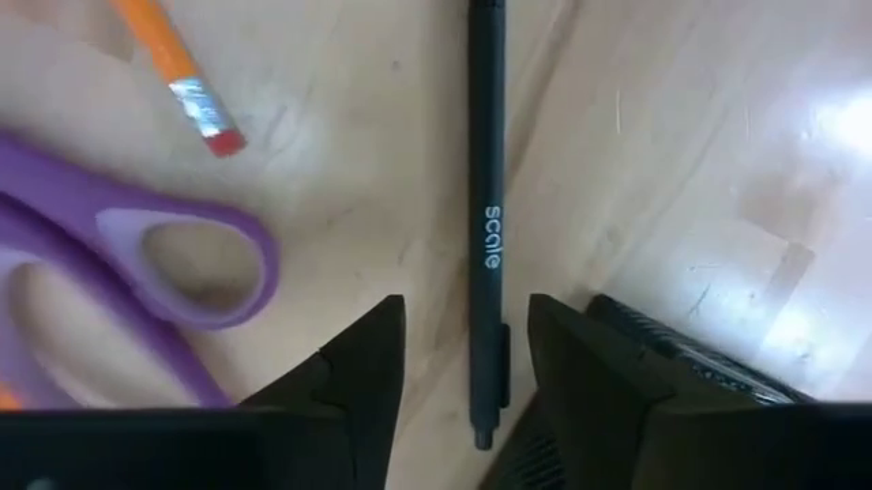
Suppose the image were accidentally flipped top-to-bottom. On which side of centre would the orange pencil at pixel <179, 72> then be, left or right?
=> left
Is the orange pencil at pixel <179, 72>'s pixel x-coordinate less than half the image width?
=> yes
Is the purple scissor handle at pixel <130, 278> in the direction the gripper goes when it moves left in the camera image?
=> yes
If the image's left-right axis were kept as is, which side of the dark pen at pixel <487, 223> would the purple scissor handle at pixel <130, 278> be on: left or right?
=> left
